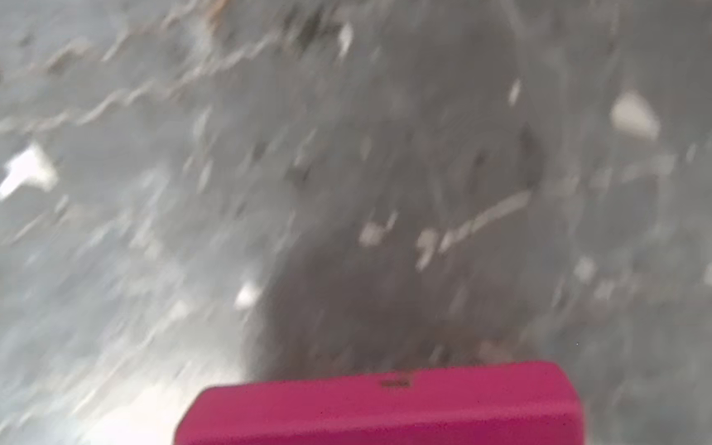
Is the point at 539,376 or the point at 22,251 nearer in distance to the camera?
the point at 539,376

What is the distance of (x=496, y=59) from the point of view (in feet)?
0.309

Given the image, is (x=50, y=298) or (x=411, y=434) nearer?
(x=411, y=434)

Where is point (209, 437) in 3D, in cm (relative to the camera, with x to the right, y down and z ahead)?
(-2.2, 3.0, 8.7)

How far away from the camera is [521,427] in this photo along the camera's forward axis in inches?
3.20

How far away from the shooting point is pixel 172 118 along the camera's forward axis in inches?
4.04

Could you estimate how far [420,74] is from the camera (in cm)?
9.6

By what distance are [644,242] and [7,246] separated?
120mm

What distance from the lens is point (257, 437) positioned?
0.086m

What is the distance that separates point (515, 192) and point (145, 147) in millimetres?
68

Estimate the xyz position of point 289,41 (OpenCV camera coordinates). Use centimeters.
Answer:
(-1.2, -3.0, 9.7)

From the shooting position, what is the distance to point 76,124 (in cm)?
10.5

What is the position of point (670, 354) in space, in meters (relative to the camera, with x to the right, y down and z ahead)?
(0.060, 0.023, 0.104)

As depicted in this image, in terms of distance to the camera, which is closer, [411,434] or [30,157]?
[411,434]

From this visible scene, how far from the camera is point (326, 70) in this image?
0.098 metres

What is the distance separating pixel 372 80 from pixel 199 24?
32 mm

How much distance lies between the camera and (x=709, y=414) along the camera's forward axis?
106 mm

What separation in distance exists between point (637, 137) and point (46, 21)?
4.19 inches

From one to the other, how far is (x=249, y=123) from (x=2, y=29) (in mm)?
46

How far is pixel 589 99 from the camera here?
9.4cm

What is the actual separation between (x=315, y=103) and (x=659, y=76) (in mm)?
60
